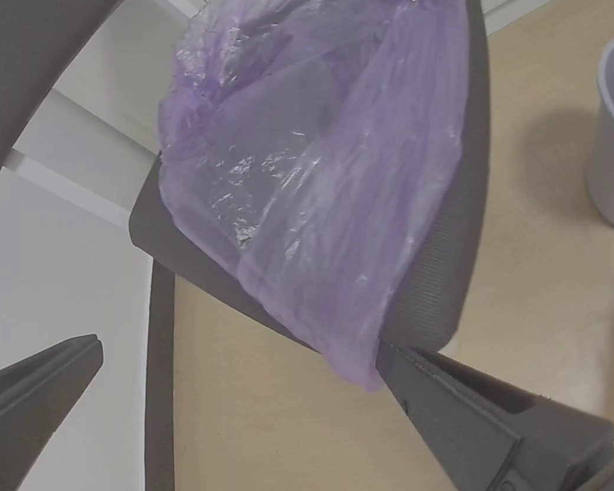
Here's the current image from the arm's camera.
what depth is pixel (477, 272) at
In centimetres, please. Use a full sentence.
Along the camera's viewing axis, pixel (477, 272) is 53.2 cm out.

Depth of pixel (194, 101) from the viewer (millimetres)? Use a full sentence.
Pixel (194, 101) is at a depth of 236 mm.

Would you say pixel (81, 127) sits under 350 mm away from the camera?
no

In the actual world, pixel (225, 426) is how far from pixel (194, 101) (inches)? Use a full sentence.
Between pixel (225, 426) and pixel (194, 101), the distance is 28.0 in.

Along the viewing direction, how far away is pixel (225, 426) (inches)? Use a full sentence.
Looking through the camera, pixel (225, 426) is about 26.1 in away.

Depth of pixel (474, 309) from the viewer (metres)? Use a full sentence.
In this image, the depth of pixel (474, 309) is roughly 0.517 m.

